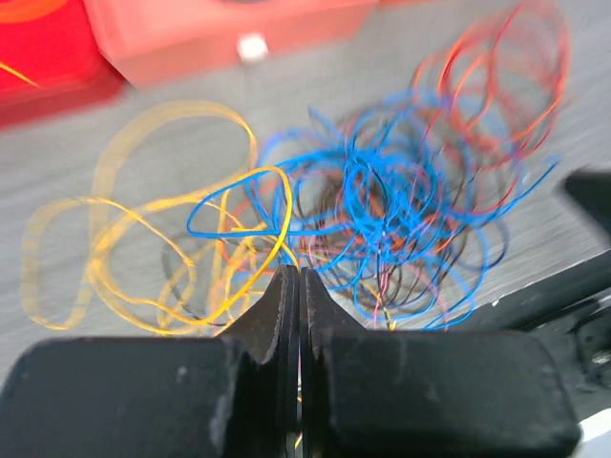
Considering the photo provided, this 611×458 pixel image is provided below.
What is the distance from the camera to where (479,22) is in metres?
0.334

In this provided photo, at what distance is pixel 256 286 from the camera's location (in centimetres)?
31.0

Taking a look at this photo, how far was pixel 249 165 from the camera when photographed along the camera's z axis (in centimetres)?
30.7

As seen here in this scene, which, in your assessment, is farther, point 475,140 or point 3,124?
point 475,140

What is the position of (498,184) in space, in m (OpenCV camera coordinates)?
(0.177, -0.043, 0.344)

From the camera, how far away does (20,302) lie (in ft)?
0.930

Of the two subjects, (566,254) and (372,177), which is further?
(566,254)

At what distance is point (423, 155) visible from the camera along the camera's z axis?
32.8 cm

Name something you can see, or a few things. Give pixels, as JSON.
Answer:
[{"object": "cables", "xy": [382, 210]}]

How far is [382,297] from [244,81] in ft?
0.704

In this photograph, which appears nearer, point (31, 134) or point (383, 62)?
point (31, 134)

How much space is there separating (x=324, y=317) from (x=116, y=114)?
0.273m

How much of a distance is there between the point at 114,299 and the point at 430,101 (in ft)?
1.025

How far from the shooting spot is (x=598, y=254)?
364 mm

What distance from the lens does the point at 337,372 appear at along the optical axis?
0.032 m

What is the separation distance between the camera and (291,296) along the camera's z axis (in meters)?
0.108

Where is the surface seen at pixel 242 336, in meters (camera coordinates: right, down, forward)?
(-0.013, 0.022, 0.078)

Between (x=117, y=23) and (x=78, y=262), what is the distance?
0.186 meters
